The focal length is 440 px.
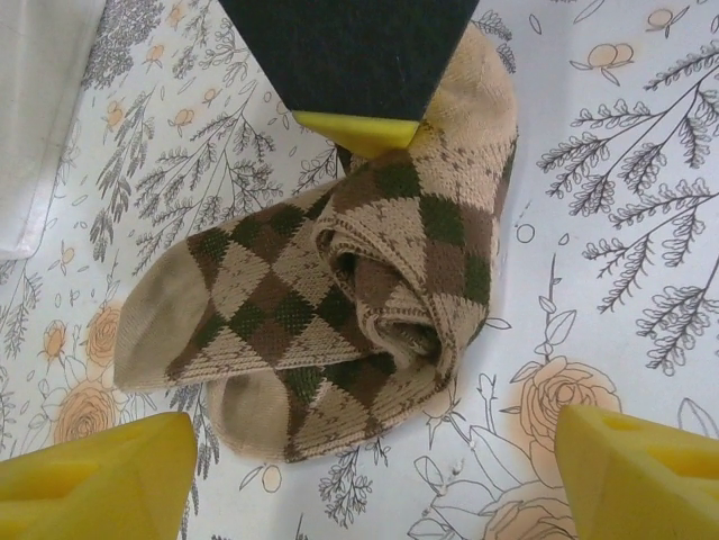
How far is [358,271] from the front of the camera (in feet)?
0.373

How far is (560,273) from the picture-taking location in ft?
0.438

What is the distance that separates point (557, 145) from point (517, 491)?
108 mm

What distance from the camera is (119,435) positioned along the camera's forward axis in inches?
3.17

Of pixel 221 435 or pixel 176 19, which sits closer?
pixel 221 435

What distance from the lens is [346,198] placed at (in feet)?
0.359

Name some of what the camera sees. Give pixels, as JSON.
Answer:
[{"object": "argyle sock", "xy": [348, 304]}]

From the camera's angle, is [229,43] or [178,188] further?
[229,43]

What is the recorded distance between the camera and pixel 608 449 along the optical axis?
7.3cm

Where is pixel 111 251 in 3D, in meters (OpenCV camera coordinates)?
(-0.131, -0.010, 0.226)

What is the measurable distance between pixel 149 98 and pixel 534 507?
0.277 m

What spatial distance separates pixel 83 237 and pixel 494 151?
0.226 meters

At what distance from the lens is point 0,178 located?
0.787 feet

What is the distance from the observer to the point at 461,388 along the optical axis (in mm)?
135

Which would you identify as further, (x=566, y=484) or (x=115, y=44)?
(x=115, y=44)

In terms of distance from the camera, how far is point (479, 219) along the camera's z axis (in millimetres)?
114

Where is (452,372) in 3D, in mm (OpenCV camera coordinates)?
(25, 28, 121)

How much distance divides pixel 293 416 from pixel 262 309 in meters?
0.038
